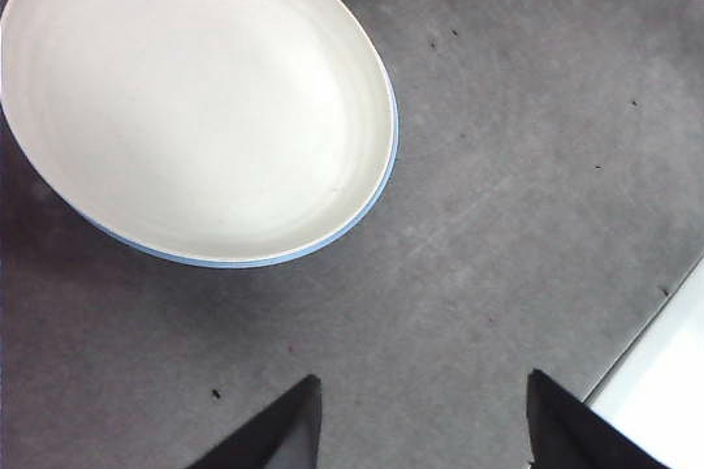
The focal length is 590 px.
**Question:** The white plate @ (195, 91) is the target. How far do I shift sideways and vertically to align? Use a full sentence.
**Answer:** The alignment correction needed for the white plate @ (195, 91) in the gripper frame is 0.130 metres to the left and 0.037 metres up.

